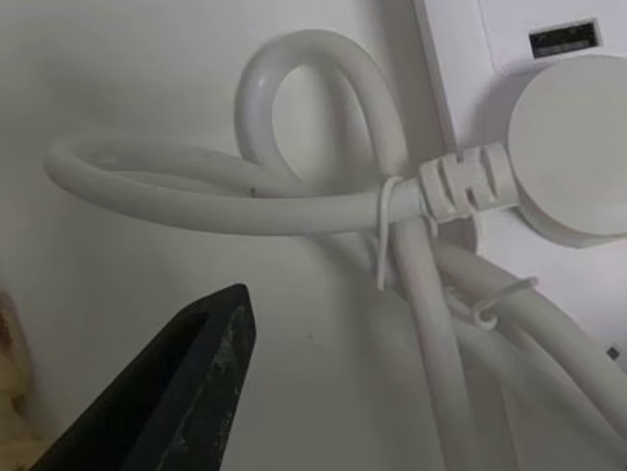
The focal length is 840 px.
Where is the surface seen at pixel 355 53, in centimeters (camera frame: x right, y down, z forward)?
(1.0, -3.7, 17.7)

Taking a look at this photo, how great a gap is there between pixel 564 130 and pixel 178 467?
0.083 meters

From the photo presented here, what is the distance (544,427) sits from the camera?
0.465 feet

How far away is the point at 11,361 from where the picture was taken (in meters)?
0.175

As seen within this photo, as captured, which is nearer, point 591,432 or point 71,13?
point 591,432

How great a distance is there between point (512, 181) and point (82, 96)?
105mm

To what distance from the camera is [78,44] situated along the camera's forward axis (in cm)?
20.3

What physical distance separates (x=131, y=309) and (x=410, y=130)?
0.073 meters

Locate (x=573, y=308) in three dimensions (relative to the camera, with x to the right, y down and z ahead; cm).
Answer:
(4.6, 1.3, 14.3)

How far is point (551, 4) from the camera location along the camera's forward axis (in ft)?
0.514

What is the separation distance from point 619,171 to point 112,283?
11.4 cm

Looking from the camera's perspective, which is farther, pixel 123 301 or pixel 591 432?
pixel 123 301

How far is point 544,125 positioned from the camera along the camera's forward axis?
13.7 cm

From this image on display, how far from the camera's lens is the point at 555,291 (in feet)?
0.473

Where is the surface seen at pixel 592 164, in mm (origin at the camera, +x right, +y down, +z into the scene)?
(46, -12, 134)

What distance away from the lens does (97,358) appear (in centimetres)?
19.5

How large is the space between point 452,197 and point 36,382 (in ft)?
0.353

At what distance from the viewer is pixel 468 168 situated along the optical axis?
14.0 cm

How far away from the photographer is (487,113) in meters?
0.154

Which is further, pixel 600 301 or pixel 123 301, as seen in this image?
pixel 123 301
